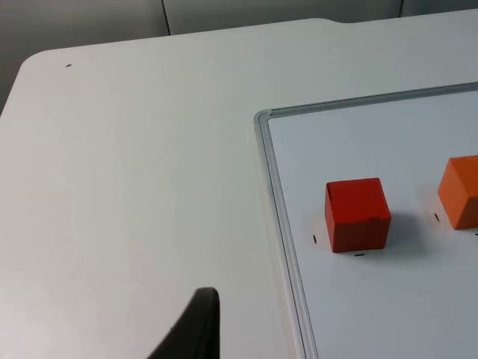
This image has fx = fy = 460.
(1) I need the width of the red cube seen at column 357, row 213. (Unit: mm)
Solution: 61 mm.
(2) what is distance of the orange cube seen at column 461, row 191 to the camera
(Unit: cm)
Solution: 42.7 cm.
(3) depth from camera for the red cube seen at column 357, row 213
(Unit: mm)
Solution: 412 mm.
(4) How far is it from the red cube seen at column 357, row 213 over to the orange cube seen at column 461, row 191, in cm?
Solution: 10.3 cm.
